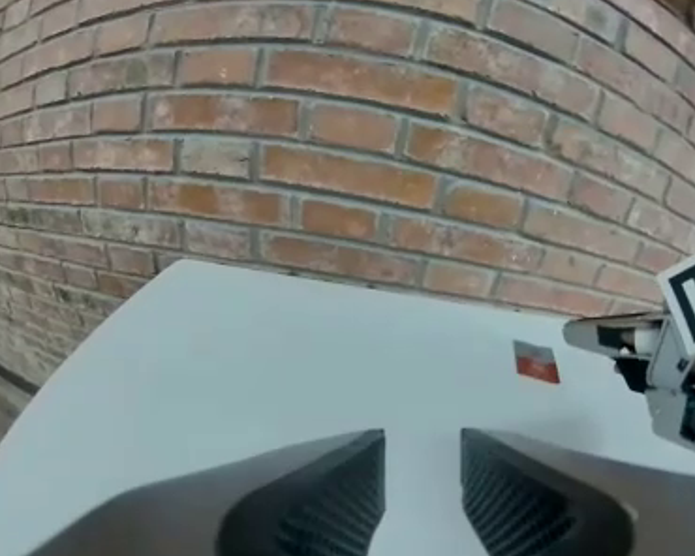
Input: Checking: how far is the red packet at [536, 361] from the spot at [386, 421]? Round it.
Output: 22 cm
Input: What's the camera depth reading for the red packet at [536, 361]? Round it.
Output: 29 cm
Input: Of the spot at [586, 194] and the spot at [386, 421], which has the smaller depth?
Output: The spot at [386, 421]
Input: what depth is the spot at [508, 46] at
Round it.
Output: 24 cm
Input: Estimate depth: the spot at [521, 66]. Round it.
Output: 25 cm
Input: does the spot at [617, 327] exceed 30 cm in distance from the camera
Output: No
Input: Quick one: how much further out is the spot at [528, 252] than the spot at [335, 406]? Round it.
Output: 11 cm
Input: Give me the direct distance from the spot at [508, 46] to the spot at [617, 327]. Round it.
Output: 32 cm
